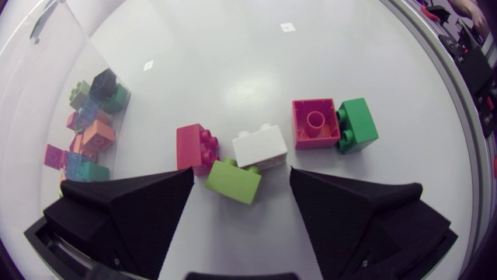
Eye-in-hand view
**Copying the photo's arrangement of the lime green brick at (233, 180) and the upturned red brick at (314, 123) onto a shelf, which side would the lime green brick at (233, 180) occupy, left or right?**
left

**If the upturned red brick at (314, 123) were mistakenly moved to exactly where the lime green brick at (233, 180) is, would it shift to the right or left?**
left

